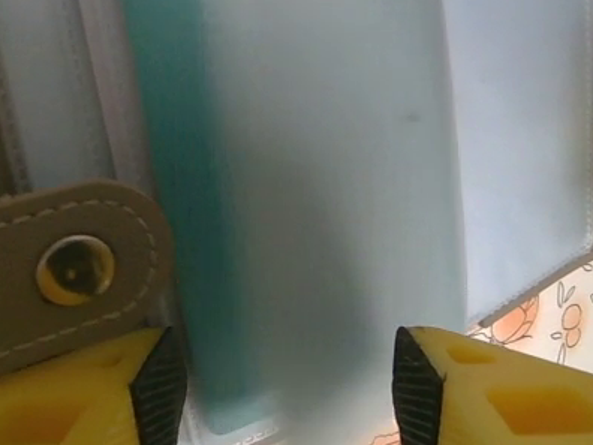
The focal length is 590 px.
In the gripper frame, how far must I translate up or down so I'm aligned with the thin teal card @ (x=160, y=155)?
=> up 1.3 inches
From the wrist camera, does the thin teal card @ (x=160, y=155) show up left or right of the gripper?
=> left
